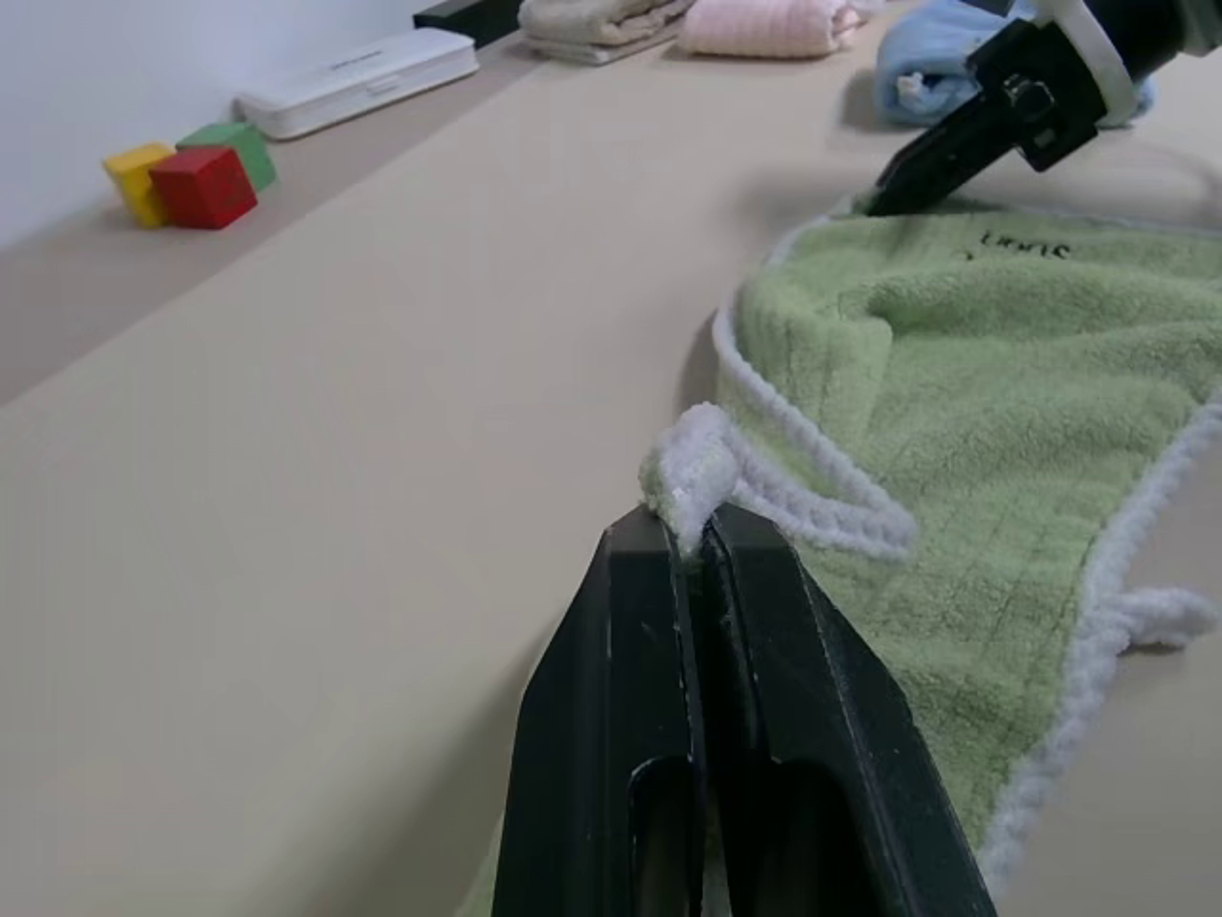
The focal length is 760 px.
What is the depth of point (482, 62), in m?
0.704
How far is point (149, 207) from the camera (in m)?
0.486
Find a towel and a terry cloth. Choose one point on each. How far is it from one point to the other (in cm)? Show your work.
Towel: at (808, 29), depth ≈ 58.2 cm
Terry cloth: at (1037, 329), depth ≈ 26.7 cm
Gap in the image plane ≈ 29.1 cm
Depth gap = 58.2 - 26.7 = 31.5 cm
Straight-line distance = sqrt(gap in the image plane^2 + depth gap^2) = sqrt(29.1^2 + 31.5^2) = 42.9 cm
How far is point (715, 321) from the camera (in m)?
0.301
